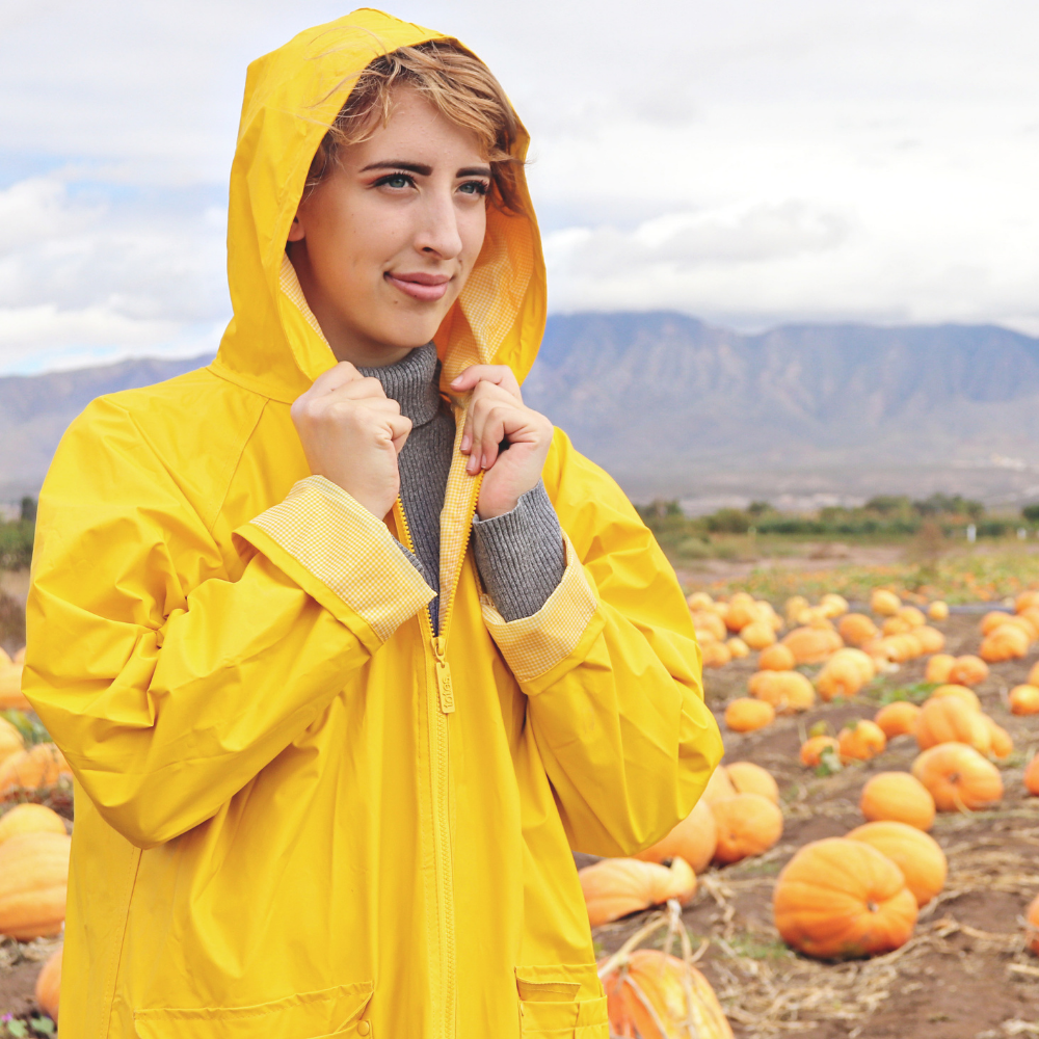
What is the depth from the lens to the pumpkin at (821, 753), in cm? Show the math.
Edges: (799, 754), (839, 754)
Real span across the line of sight ~ 25.9 cm
Apparent span = 839 - 799 = 40 px
Focal length ~ 1150 px
Distance from the camera = focal length * real span / apparent span = 1150 * 25.9 / 40 = 744.6 cm
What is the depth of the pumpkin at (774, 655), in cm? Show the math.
Edges: (757, 662), (796, 663)
Real span across the line of sight ~ 33.5 cm
Apparent span = sqrt((796 - 757)**2 + (663 - 662)**2) = 39 px
Distance from the camera = focal length * real span / apparent span = 1150 * 33.5 / 39 = 987.8 cm
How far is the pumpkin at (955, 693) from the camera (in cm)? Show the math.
Edges: (926, 700), (981, 709)
Real span across the line of sight ~ 37.3 cm
Apparent span = sqrt((981 - 926)**2 + (709 - 700)**2) = 56 px
Distance from the camera = focal length * real span / apparent span = 1150 * 37.3 / 56 = 766.0 cm
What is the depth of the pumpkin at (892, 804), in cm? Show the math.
Edges: (859, 802), (934, 801)
Real span across the line of sight ~ 38.0 cm
Apparent span = sqrt((934 - 859)**2 + (802 - 801)**2) = 75 px
Distance from the camera = focal length * real span / apparent span = 1150 * 38.0 / 75 = 582.7 cm
